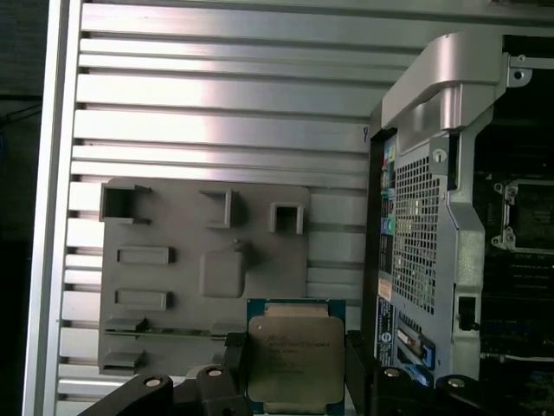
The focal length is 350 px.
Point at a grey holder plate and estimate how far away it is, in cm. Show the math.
Location: (172, 269)
Opposite edges: (101, 276), (307, 279)
Apparent size = sqrt((307 - 101)^2 + (279 - 276)^2) = 206 px
Physical size ≈ 21.9 cm
Depth = focal length * physical size / apparent size = 350 * 21.9 / 206 = 37.2 cm
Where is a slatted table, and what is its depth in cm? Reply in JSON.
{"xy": [216, 104], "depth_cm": 37.6}
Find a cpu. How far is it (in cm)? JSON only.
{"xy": [295, 357], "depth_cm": 15.0}
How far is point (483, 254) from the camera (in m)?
0.199
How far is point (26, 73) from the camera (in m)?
1.262
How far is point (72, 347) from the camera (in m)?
0.370
